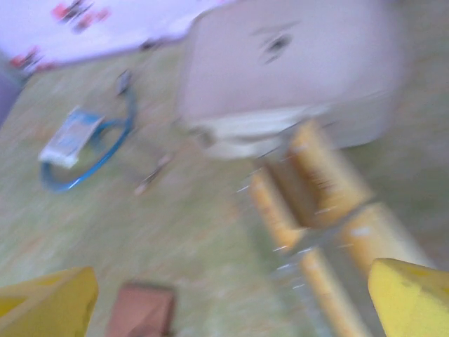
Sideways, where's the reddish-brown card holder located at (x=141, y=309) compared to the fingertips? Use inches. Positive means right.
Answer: -4
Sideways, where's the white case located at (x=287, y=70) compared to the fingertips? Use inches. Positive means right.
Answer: +3
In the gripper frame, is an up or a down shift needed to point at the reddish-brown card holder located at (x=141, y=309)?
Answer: down
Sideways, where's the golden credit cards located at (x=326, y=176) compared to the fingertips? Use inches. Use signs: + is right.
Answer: +3
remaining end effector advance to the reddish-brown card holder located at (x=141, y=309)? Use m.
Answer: 0.15
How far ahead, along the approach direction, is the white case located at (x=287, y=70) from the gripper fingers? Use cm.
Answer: 26
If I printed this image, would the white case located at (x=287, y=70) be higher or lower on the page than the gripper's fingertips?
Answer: higher
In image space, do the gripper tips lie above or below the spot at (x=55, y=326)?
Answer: above
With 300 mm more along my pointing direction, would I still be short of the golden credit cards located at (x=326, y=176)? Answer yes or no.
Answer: no
